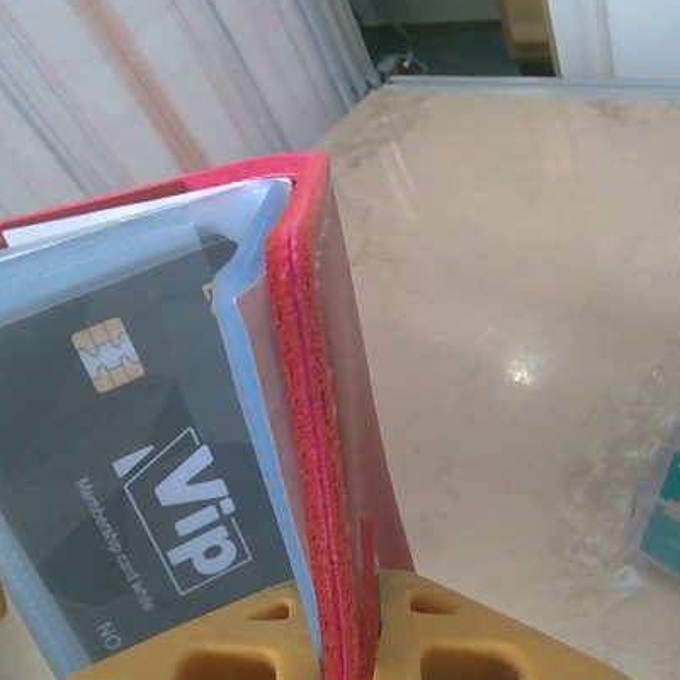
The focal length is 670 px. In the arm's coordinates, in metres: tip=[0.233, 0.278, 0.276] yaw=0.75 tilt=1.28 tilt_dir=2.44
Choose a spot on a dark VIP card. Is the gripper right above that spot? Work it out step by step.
Dark VIP card: at (131, 475)
Where the gripper would land: below the image
Error right in the image: about -0.038 m
Error up in the image: about 0.027 m
Image right, in the arm's axes = (cos(yaw), sin(yaw)) = (cos(0.75), sin(0.75)) = (0.732, 0.682)
Image up, in the arm's axes = (-sin(yaw), cos(yaw)) = (-0.682, 0.732)
Move = error right * image right + error up * image up = -0.038 * (0.732, 0.682) + 0.027 * (-0.682, 0.732) = (-0.046, -0.006) m
Goal = tip + move = (0.233, 0.278) + (-0.046, -0.006) = (0.187, 0.272) m
Length of the move = sqrt((-0.046)^2 + (-0.006)^2) = 0.046 m
Lined up (within 0.02 m)? 0.046 >= 0.02, so no
